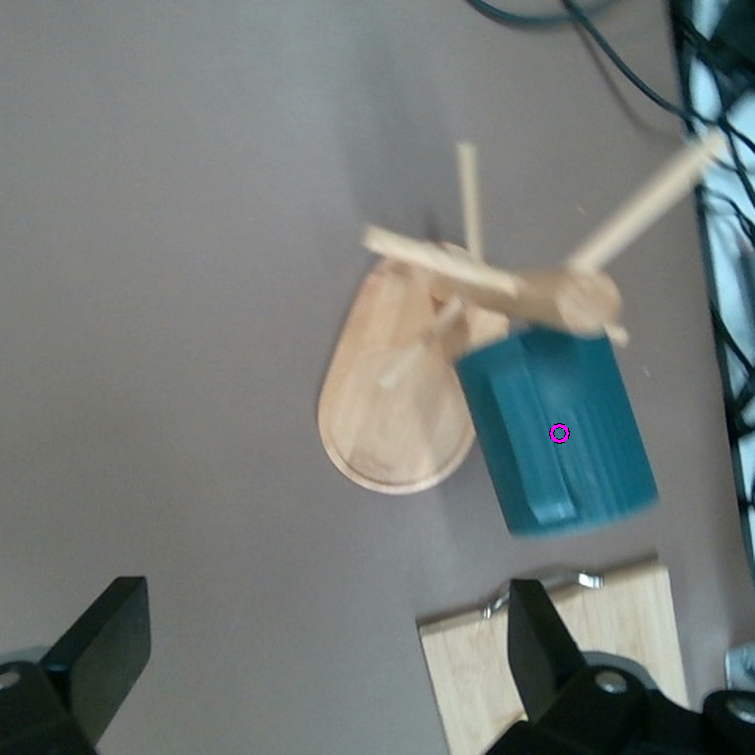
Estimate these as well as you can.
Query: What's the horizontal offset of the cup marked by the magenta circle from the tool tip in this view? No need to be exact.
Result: right by 95 mm
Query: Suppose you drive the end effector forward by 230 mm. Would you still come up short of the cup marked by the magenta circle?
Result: no
